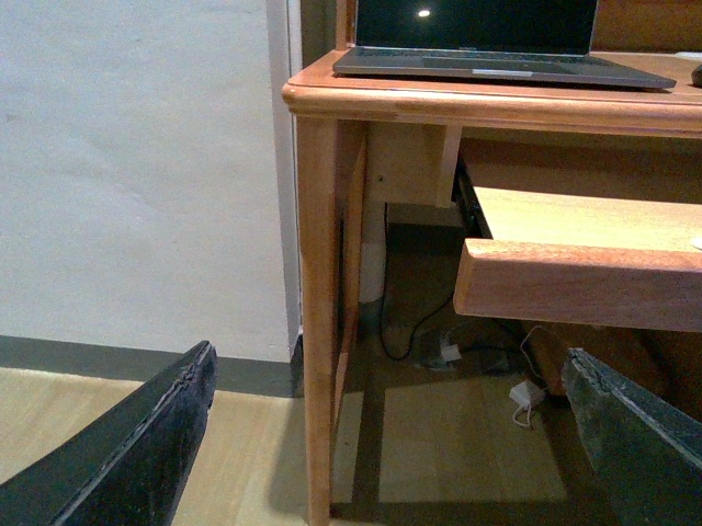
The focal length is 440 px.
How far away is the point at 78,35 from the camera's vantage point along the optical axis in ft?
2.049

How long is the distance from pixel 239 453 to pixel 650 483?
899 mm

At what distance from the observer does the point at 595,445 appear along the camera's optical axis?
0.089 meters

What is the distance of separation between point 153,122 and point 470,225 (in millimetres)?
563

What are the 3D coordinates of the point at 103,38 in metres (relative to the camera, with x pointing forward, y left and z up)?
(0.625, 0.356, 0.332)

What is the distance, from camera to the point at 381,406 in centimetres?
97.7

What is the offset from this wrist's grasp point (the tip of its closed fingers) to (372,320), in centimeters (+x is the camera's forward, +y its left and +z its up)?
(102.9, -4.8, -11.1)

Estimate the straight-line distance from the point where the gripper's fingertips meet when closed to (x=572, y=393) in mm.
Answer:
41

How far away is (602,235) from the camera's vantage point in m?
0.311

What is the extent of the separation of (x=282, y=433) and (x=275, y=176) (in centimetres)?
52.7

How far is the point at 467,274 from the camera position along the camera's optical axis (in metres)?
0.261

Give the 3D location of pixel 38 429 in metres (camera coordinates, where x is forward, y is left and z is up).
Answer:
(0.891, 0.640, -0.329)

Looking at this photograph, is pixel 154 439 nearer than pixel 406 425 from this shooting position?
Yes

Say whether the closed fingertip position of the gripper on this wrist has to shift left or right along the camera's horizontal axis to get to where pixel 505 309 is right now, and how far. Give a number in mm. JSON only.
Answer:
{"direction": "right", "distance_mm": 86}

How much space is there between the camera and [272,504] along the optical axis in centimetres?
78.5

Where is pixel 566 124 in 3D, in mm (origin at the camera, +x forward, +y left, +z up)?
(347, -172, 116)

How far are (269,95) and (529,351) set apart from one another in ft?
2.934

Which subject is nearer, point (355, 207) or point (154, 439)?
point (154, 439)

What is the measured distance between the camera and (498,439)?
2.995 ft

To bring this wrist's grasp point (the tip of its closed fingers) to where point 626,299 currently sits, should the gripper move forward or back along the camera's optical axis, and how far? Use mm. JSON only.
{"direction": "forward", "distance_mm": 155}

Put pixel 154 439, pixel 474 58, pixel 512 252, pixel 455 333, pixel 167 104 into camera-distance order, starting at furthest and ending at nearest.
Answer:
1. pixel 455 333
2. pixel 167 104
3. pixel 474 58
4. pixel 512 252
5. pixel 154 439

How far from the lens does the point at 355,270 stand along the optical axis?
1.018 metres

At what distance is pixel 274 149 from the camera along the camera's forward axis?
2.287 ft

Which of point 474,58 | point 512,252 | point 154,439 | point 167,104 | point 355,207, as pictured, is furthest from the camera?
point 355,207
